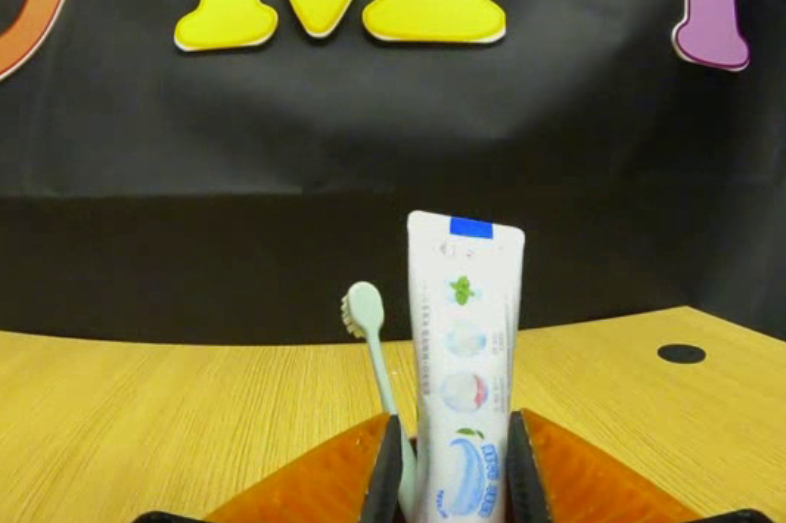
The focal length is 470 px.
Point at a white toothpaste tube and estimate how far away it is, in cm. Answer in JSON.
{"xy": [463, 339], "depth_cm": 12.4}
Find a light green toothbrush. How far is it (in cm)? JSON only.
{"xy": [366, 323], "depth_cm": 18.2}
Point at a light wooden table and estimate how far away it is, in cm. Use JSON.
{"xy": [114, 413], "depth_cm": 25.0}
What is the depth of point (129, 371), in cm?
31.5
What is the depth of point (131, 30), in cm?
35.1
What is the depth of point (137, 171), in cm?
36.9
